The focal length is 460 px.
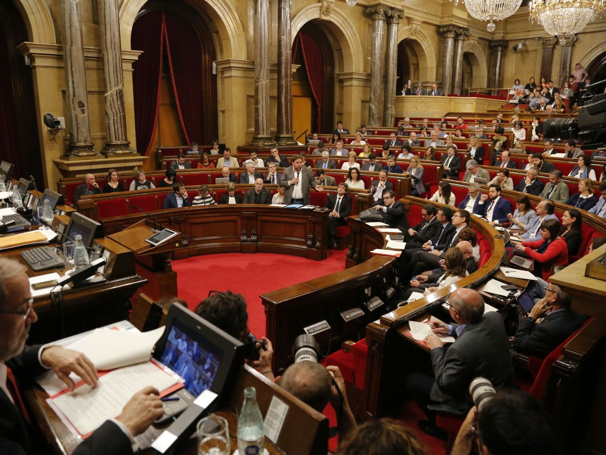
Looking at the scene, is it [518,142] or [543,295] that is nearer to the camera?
[543,295]

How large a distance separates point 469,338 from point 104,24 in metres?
8.59

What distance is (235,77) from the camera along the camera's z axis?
11280mm

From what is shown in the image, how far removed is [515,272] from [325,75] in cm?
1266

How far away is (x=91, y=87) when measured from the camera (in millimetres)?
8739

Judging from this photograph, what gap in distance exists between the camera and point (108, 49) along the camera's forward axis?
8416 mm

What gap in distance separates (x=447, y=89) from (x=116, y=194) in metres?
14.0

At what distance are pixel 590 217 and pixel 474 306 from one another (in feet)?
10.4

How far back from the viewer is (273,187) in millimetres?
7456

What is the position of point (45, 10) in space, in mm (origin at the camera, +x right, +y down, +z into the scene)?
(-4597, -3871, 8124)

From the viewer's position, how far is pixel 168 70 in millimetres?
11528

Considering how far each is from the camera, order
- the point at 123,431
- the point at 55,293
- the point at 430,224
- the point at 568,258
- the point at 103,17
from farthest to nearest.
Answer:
the point at 103,17
the point at 430,224
the point at 568,258
the point at 55,293
the point at 123,431

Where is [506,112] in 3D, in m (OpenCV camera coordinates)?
(6.76, -3.83, 15.31)

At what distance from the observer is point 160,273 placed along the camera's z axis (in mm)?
4521

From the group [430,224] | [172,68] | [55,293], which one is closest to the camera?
[55,293]

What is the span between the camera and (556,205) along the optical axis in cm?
564

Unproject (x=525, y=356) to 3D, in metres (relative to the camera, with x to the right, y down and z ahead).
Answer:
(1.32, 0.77, 2.74)

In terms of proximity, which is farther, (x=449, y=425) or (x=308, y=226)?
(x=308, y=226)

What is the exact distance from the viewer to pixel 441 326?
9.16ft

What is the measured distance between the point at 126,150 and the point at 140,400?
8.40m

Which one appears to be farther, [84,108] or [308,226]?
[84,108]

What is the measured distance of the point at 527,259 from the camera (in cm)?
459

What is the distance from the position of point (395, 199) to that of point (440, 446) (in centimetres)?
457
